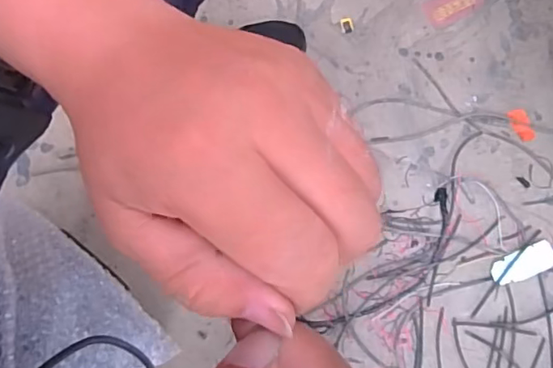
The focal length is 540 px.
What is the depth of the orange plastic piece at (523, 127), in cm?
78.7
